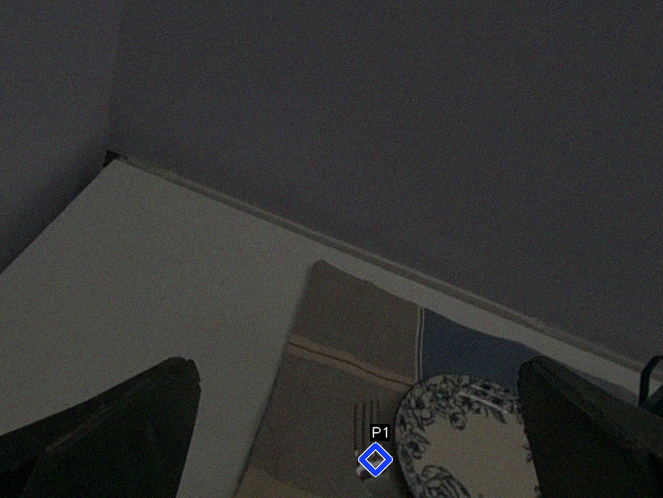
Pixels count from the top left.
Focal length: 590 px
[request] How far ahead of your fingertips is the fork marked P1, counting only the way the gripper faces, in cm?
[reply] 14.5 cm
